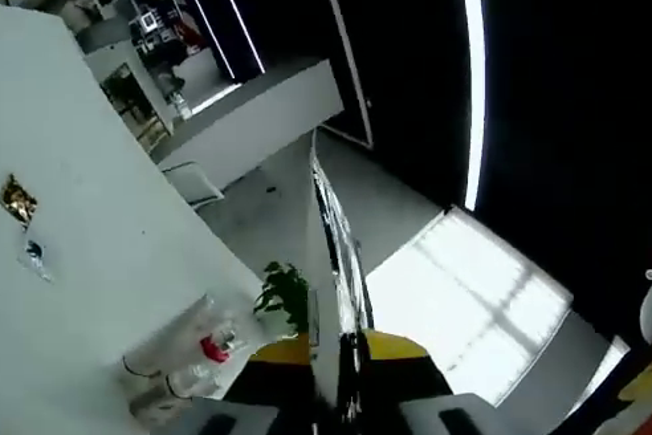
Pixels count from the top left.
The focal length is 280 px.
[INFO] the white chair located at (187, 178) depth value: 49 inches
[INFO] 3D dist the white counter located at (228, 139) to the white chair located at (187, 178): 69 inches
